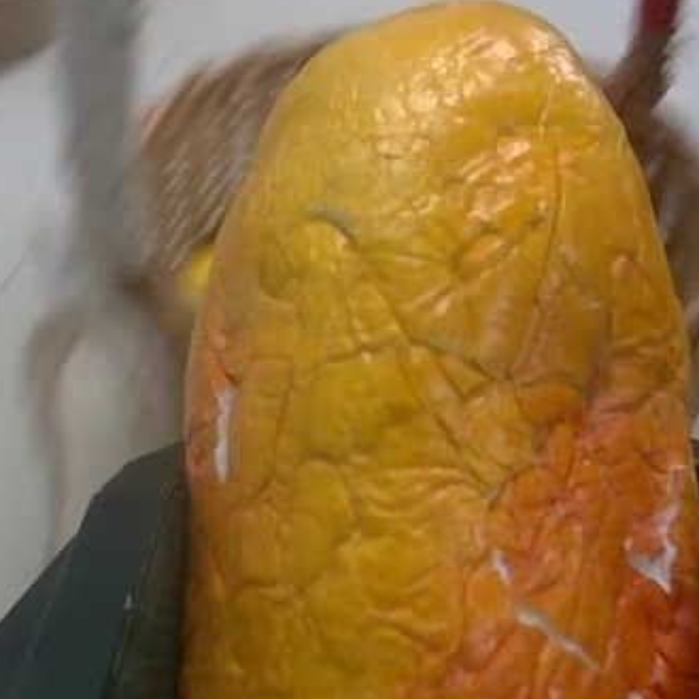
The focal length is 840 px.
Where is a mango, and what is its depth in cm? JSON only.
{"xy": [445, 481], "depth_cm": 6.6}
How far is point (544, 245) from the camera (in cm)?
7.2
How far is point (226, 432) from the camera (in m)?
0.07
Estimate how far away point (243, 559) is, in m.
0.07
